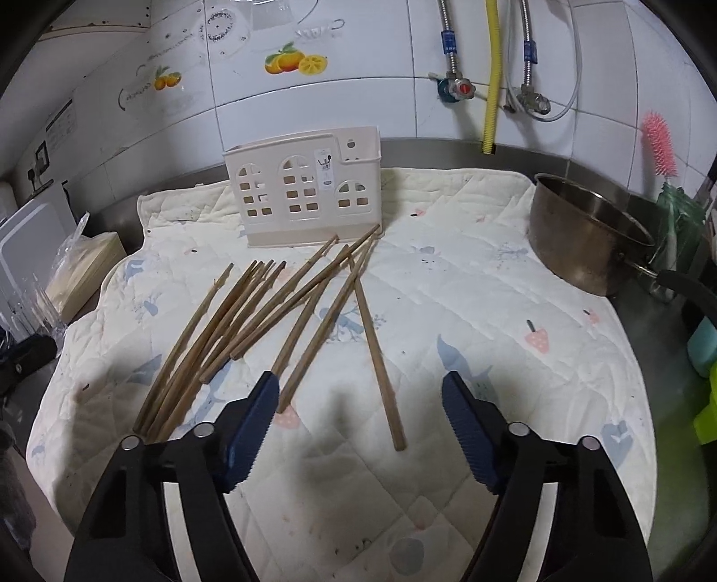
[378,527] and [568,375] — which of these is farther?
[568,375]

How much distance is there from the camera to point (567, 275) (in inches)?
9.99

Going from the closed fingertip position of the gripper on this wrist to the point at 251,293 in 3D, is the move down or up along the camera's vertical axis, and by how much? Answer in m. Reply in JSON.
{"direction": "up", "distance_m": 0.049}

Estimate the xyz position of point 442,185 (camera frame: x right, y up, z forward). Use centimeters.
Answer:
(13.6, 19.2, 39.9)

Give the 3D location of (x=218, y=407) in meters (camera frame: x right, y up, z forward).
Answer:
(-0.107, -0.079, 0.183)

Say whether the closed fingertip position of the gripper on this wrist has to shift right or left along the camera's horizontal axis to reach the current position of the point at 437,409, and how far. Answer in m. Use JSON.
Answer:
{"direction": "right", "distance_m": 0.053}

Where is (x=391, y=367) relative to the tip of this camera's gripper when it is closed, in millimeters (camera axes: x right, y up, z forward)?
(24, -11, 73)

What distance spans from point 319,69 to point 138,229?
487mm

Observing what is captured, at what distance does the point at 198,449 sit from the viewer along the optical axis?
0.06 metres

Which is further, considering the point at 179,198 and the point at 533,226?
the point at 179,198

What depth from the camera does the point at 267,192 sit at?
309 mm

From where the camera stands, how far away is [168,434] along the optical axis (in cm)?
16.1

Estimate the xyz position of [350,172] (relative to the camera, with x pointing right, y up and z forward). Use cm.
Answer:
(-0.8, 15.3, 29.4)

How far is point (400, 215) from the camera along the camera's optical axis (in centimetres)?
40.3

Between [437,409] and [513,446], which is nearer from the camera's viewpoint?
[513,446]

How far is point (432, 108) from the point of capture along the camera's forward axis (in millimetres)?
350

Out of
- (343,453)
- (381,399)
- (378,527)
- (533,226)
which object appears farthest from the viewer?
(533,226)

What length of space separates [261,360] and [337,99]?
1.296 feet

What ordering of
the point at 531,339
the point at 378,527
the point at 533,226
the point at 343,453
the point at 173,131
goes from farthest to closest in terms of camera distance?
the point at 173,131 → the point at 533,226 → the point at 531,339 → the point at 343,453 → the point at 378,527

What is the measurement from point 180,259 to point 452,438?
43.1 cm

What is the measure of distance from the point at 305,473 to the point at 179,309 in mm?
244

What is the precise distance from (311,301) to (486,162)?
373 millimetres

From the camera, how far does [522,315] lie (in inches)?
8.93

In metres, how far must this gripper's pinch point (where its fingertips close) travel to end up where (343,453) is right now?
0.06

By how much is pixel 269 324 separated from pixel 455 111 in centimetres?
42.6

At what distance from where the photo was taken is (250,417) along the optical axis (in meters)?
0.08

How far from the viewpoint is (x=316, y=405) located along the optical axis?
18.3 centimetres
